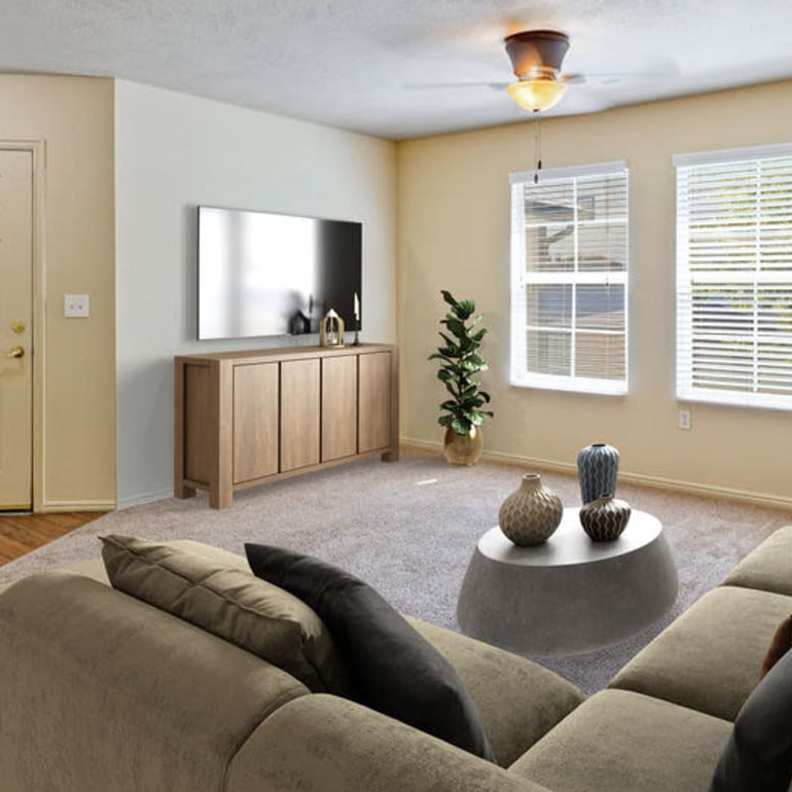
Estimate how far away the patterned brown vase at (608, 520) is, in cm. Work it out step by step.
Opposite edges: (578, 516), (631, 516)
Physical size ~ 18.3 cm
Size in the image = 631 - 578 = 53 px
Focal length ~ 830 px
Depth = focal length * physical size / size in the image = 830 * 18.3 / 53 = 286.6 cm
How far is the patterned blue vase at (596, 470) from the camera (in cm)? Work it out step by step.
Opposite edges: (597, 443), (597, 500)
Physical size ~ 22.8 cm
Size in the image = 500 - 443 = 57 px
Depth = focal length * physical size / size in the image = 830 * 22.8 / 57 = 332.0 cm
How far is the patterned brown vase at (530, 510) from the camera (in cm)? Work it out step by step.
Opposite edges: (552, 490), (510, 541)
Physical size ~ 23.0 cm
Size in the image = sqrt((552 - 510)**2 + (541 - 490)**2) = 66 px
Depth = focal length * physical size / size in the image = 830 * 23.0 / 66 = 289.2 cm
